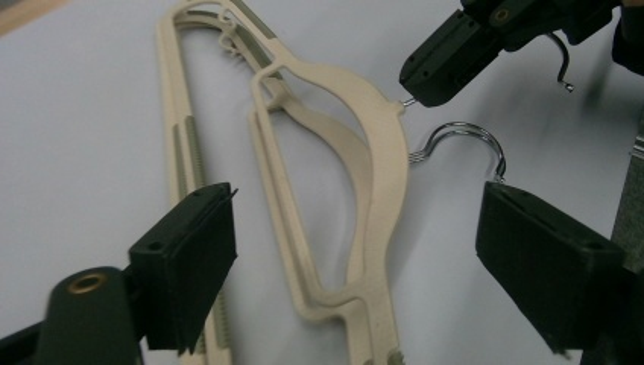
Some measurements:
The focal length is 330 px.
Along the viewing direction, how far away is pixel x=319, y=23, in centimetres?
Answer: 30.0 centimetres
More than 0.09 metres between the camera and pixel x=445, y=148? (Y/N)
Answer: Y
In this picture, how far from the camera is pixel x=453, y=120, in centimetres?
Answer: 23.3 centimetres
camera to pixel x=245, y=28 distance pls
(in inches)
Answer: 11.4 inches
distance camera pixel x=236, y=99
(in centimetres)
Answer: 25.1 centimetres
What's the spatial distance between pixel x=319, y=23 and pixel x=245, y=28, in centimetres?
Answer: 6.7 centimetres
